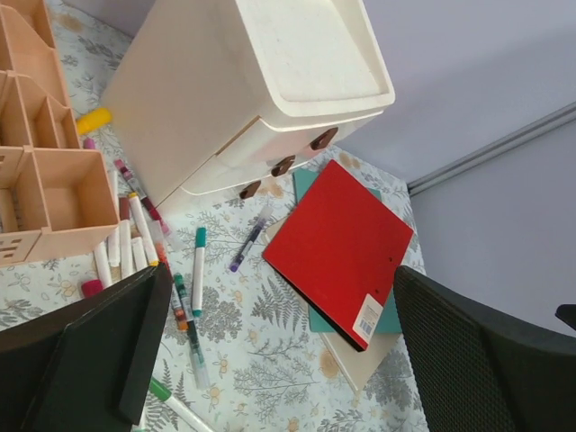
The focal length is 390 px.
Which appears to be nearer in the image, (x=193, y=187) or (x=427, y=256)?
(x=193, y=187)

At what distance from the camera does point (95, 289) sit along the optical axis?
407mm

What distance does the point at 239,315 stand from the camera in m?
0.54

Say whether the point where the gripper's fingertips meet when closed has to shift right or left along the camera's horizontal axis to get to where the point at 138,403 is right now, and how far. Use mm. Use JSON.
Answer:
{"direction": "left", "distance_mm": 42}

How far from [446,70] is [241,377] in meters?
0.64

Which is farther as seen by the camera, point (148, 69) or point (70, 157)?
point (148, 69)

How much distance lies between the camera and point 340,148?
89.0 cm

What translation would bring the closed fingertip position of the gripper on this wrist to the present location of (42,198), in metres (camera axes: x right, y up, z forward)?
(-0.210, 0.036, 0.184)

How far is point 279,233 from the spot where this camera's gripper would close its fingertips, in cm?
49.1

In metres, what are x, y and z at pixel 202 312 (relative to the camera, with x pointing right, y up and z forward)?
(-0.111, -0.125, 0.499)

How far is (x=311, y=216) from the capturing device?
69.8 cm

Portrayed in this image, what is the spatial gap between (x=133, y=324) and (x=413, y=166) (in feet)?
3.19

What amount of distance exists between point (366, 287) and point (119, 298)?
24.60 inches

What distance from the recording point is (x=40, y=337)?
0.08 meters

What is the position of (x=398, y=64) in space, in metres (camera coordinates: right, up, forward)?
(0.197, 0.271, 0.694)

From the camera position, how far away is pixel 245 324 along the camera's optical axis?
0.54 m

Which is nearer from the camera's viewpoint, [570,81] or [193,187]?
[193,187]

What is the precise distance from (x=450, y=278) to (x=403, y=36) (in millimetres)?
591

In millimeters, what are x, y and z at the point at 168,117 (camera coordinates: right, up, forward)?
(-134, 110, 433)

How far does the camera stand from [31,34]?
42.4cm

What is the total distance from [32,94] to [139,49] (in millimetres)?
121

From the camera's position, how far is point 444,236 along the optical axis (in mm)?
996

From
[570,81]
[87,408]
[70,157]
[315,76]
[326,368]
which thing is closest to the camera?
[87,408]

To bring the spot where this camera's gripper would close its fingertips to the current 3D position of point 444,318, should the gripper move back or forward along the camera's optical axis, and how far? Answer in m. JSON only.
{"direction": "back", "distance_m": 0.049}

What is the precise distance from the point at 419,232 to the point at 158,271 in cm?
99.9

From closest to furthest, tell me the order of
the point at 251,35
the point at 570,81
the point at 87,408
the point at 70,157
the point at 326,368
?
the point at 87,408, the point at 251,35, the point at 70,157, the point at 326,368, the point at 570,81

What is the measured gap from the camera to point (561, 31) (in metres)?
0.66
